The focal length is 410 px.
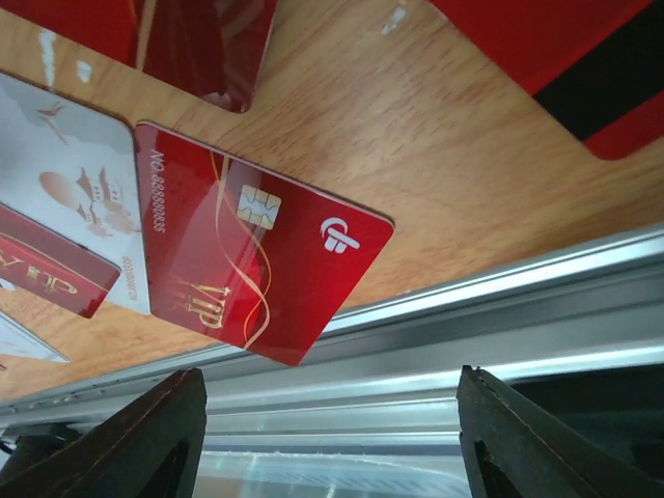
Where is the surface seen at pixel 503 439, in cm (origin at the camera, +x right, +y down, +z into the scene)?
(3.1, 3.5, 7.3)

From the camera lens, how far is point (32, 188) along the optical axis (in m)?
0.10

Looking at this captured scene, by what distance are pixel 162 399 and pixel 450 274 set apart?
0.208ft

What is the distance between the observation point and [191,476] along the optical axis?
0.09 m

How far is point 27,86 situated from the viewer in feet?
0.24

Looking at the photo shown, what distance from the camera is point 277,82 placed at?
63mm

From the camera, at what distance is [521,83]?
55 millimetres

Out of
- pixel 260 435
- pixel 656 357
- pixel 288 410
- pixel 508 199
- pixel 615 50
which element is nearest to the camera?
pixel 615 50

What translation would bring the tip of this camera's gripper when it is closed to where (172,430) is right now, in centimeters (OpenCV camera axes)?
(-3.1, 0.2, -1.7)

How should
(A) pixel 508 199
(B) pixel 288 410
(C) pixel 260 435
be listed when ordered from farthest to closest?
(C) pixel 260 435, (B) pixel 288 410, (A) pixel 508 199

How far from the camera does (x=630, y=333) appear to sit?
9.4 centimetres

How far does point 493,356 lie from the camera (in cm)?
11.3

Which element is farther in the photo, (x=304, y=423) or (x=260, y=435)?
(x=260, y=435)

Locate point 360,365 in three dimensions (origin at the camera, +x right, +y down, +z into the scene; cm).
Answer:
(1.1, 4.2, 14.2)

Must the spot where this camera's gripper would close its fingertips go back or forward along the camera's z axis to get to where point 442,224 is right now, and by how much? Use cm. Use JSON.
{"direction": "back", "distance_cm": 1.7}

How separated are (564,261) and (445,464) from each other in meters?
0.11

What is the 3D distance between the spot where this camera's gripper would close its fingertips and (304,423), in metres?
0.11

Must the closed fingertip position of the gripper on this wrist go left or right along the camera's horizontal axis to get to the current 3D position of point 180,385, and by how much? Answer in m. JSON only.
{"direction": "left", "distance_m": 0.031}

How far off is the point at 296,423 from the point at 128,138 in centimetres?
15.9

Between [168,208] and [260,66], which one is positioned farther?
[168,208]

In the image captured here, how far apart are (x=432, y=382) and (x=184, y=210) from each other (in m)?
0.09

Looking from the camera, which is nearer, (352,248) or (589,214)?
(589,214)

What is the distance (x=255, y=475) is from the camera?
12.18 inches

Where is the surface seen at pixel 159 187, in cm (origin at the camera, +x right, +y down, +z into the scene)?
(-3.7, -1.3, 8.8)

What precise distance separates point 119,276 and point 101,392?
0.23 meters

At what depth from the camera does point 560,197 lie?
68 millimetres

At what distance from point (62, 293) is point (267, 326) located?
7.7cm
